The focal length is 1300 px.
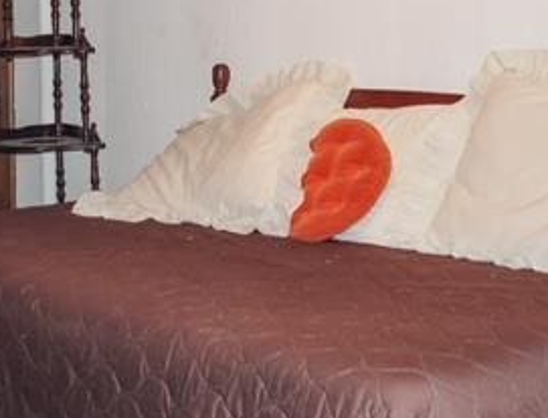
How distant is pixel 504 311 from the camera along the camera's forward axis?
229 cm

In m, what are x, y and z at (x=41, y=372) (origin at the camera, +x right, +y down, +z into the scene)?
(-0.47, 0.33, 2.62)

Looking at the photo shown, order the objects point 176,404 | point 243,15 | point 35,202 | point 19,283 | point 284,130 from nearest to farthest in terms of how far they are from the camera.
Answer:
point 176,404
point 19,283
point 284,130
point 243,15
point 35,202

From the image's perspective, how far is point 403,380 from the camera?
6.43 ft

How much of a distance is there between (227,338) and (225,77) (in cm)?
174

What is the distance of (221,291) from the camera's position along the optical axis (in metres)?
2.51

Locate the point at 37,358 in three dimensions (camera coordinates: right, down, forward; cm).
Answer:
(-48, 30, 263)

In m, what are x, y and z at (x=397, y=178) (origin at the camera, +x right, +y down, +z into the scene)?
(0.29, -0.07, 3.02)

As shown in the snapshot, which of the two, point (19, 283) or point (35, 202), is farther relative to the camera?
point (35, 202)

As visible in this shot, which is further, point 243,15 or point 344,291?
point 243,15

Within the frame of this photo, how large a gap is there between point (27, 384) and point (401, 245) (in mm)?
876

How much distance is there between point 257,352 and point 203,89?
1.99 m

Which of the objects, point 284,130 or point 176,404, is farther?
point 284,130

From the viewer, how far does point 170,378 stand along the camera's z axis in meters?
2.30

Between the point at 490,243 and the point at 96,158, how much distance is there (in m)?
1.99

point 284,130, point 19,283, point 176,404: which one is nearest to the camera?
point 176,404

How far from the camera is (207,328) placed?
230 cm

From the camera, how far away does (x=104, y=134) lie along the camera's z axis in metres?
4.48

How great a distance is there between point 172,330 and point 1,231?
0.99 m

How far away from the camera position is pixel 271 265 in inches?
108

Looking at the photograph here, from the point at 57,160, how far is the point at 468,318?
2527 mm

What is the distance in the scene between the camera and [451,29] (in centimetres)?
324

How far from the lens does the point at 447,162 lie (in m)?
3.00
